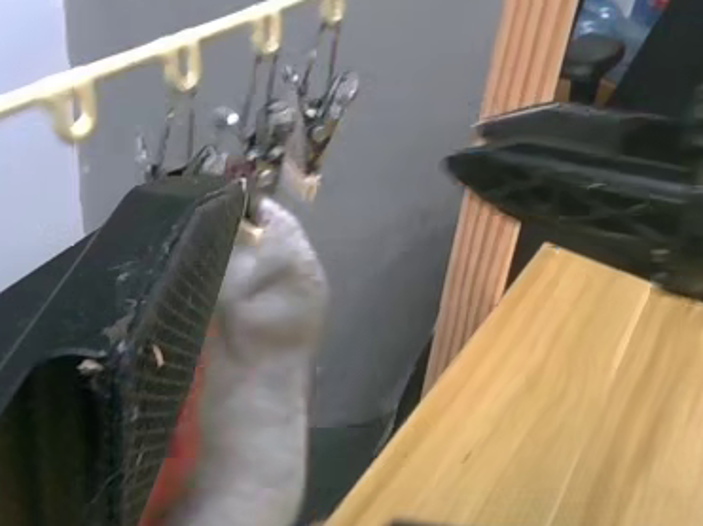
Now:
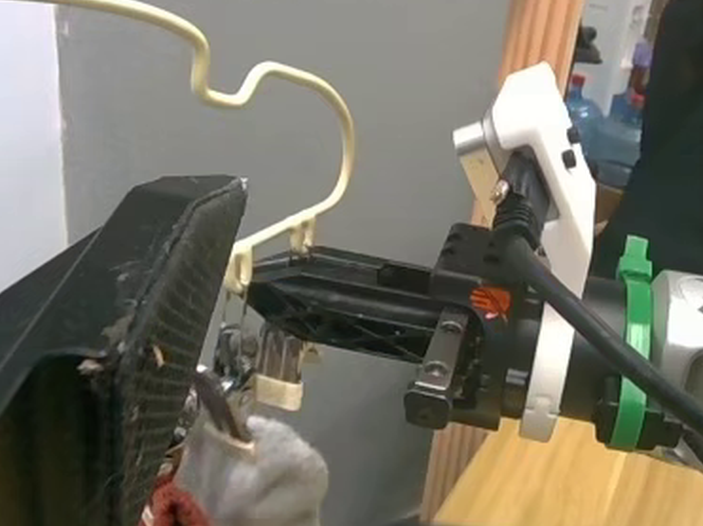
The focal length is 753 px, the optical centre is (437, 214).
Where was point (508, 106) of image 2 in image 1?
moved
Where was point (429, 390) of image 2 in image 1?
moved
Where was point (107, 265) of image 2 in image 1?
on the gripper
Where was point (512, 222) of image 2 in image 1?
moved
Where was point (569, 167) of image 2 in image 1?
moved
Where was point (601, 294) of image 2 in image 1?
moved
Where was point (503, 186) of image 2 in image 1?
moved
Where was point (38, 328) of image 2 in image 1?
on the gripper
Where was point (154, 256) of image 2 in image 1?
on the gripper
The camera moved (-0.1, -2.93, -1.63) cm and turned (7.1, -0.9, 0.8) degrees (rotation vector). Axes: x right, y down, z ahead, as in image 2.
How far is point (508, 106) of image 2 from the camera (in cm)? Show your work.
In image 1: it moved, so can't triangulate
Depth by eye ≈ 20.7 cm
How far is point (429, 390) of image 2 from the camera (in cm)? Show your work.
In image 1: it moved, so can't triangulate
Depth by eye ≈ 19.3 cm
